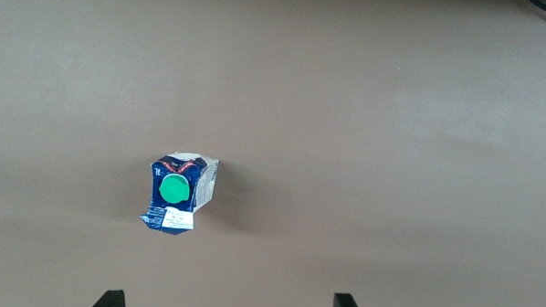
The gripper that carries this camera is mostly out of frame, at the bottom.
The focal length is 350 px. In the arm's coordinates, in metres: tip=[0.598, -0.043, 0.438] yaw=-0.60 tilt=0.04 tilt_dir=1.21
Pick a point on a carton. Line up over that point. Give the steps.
Carton: at (179, 193)
Going straight down, the gripper lands at: (249, 188)
Error right in the picture ≈ -0.076 m
Error up in the picture ≈ 0.019 m
Picture right, in the arm's axes = (cos(yaw), sin(yaw)) = (cos(-0.60), sin(-0.60)) = (0.825, -0.565)
Picture up, in the arm's axes = (-sin(yaw), cos(yaw)) = (0.565, 0.825)
Move = error right · picture right + error up · picture up = -0.076 · (0.825, -0.565) + 0.019 · (0.565, 0.825) = (-0.052, 0.059) m
Target = tip + move = (0.598, -0.043) + (-0.052, 0.059) = (0.546, 0.016) m
Distance to move = √((-0.052)² + 0.059²) = 0.079 m
Lined up to begin with (within 0.02 m)? 0.079 ≥ 0.02, so no
